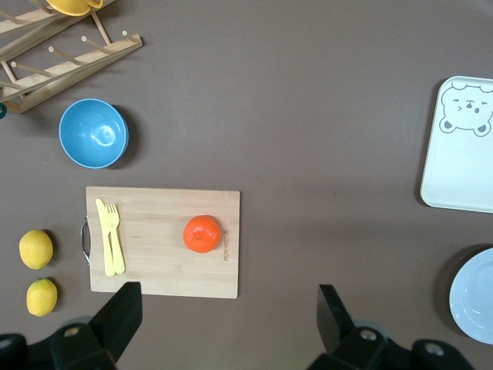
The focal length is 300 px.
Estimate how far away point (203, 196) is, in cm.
62.7
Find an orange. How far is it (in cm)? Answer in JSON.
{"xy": [202, 233], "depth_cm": 57.9}
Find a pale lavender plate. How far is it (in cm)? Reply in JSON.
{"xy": [477, 297], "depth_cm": 63.8}
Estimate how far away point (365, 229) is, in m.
0.639
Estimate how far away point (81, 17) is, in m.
0.593
